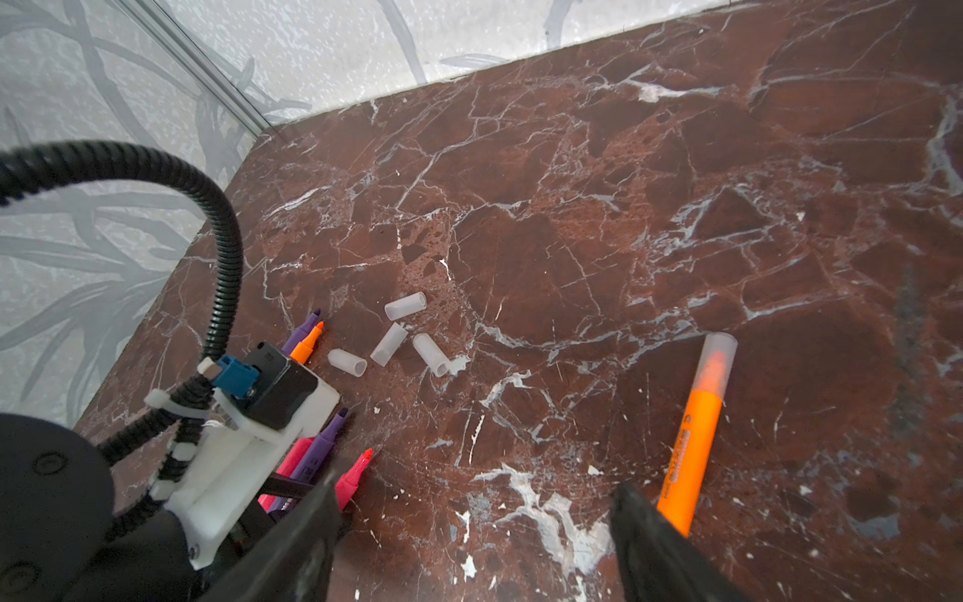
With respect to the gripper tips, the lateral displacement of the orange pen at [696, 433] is 0.125 metres to the right.
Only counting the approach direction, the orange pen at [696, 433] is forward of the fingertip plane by 0.070 metres.
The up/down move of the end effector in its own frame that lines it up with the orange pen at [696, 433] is 0.053 metres down.
